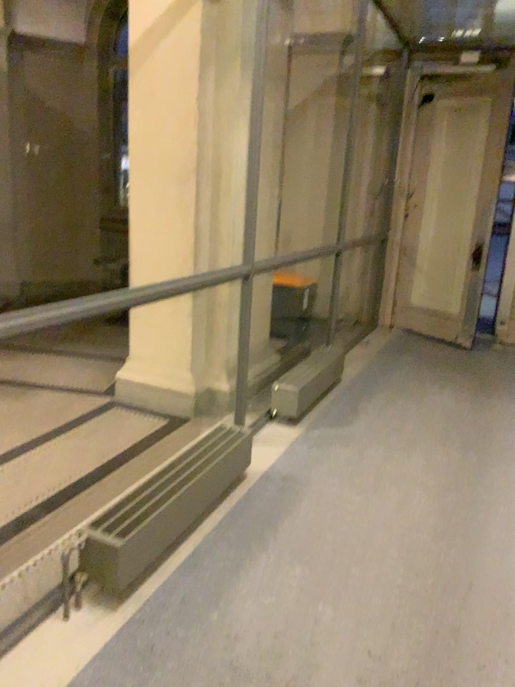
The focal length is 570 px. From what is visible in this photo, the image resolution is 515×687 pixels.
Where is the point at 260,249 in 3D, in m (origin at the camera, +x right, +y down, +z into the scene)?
(0.03, -0.71, 4.67)

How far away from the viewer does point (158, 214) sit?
12.9 ft

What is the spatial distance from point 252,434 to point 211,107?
2.19 meters

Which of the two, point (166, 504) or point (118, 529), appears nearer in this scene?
point (118, 529)

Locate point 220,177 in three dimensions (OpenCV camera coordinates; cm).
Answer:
(-25, -109, 390)

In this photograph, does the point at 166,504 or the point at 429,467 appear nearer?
the point at 166,504

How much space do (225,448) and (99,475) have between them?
831mm

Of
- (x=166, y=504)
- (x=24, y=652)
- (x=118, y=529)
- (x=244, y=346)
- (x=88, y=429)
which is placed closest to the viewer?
(x=24, y=652)

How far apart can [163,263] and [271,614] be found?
250cm

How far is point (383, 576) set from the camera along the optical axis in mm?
2568

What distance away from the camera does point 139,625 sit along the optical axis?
2.19m

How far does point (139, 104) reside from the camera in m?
3.78

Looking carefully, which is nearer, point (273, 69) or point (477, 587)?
point (477, 587)

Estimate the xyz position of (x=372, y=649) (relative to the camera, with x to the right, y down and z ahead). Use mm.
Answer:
(439, 1182, 2146)

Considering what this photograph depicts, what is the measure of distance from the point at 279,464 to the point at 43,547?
1493mm

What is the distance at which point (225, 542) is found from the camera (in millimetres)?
2764

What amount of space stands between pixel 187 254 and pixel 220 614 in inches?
96.4

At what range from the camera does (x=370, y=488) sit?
11.1ft

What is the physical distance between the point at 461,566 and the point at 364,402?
219 centimetres

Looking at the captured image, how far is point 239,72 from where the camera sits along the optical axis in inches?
147

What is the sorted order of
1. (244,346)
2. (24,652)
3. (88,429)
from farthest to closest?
(88,429) > (244,346) > (24,652)

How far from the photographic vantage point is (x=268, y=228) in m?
4.73

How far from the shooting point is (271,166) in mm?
4648
